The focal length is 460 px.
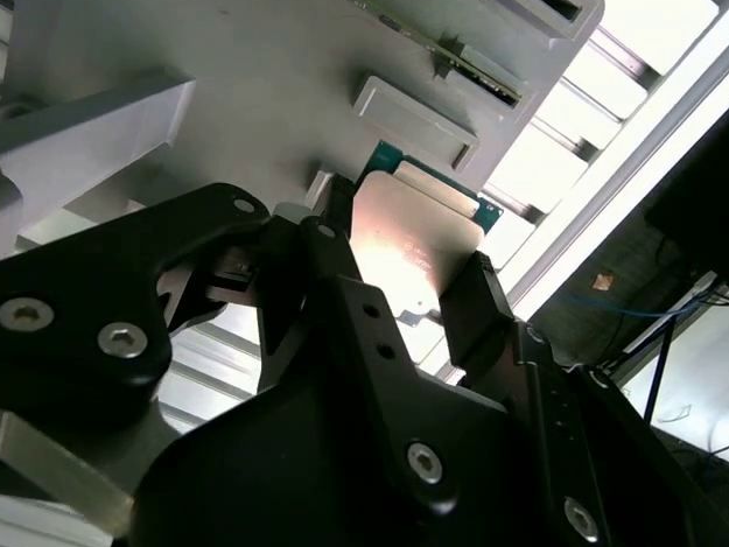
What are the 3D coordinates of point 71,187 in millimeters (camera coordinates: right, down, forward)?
(-91, -27, 141)

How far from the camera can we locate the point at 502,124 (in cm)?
21.3

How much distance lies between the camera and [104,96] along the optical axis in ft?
0.497

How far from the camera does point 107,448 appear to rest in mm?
61

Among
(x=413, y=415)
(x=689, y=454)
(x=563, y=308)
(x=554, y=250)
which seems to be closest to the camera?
(x=413, y=415)

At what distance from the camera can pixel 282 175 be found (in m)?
0.227

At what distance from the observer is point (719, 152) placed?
3.429ft

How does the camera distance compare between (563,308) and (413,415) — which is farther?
(563,308)

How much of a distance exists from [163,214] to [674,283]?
1392 millimetres

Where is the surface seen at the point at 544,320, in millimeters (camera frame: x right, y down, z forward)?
(517, 134, 1328)

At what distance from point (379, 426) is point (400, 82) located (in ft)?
0.577

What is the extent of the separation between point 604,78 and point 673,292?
1217 mm

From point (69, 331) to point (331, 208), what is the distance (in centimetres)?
8.3

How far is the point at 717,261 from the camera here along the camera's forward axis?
94.0 cm

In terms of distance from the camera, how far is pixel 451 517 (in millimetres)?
62

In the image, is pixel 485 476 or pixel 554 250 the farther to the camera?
pixel 554 250

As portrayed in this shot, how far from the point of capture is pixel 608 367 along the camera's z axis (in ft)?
3.993

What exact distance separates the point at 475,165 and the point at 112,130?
155mm

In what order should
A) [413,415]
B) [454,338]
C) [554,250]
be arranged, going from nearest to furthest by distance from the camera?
[413,415]
[454,338]
[554,250]

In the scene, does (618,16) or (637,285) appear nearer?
(618,16)

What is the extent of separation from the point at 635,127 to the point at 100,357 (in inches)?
9.62

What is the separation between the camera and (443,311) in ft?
0.510

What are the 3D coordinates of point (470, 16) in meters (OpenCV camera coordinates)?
(0.045, -0.108, 0.191)
